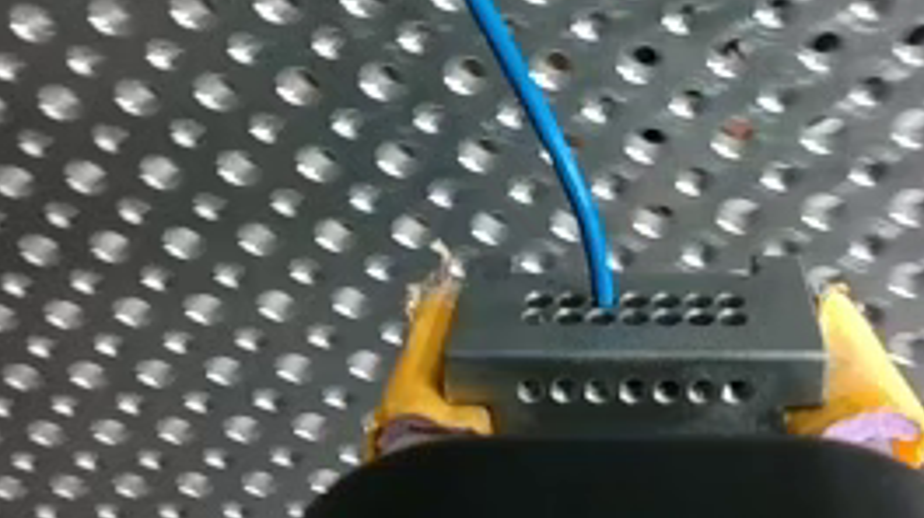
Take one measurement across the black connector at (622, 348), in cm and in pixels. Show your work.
Physical span ≈ 4.1 cm
Edge pixels: (446, 348), (824, 348)
Span in pixels = 824 − 446 = 378 px
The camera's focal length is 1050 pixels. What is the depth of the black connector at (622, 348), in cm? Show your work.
Distance from the camera = focal length × physical span ÷ span in pixels = 1050 × 4.1 ÷ 378 = 11.4 cm
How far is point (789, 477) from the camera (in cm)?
8.0
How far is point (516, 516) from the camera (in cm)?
7.7
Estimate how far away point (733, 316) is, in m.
0.119
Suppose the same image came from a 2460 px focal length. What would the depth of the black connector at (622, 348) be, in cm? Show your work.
Distance from the camera = focal length × physical span ÷ span in pixels = 2460 × 4.1 ÷ 378 = 26.7 cm
